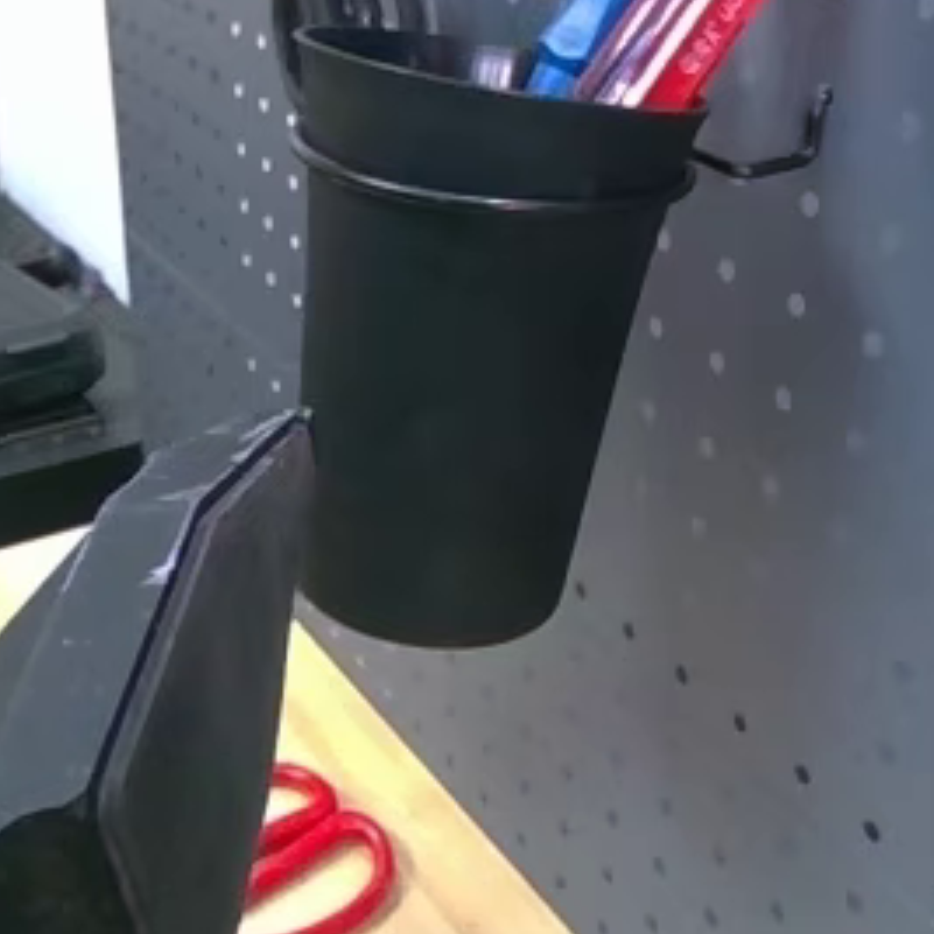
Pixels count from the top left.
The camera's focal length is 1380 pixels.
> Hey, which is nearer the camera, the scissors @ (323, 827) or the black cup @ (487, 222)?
The black cup.
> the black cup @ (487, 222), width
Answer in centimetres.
6.6 cm.
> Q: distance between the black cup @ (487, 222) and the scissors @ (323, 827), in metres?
0.319 m.
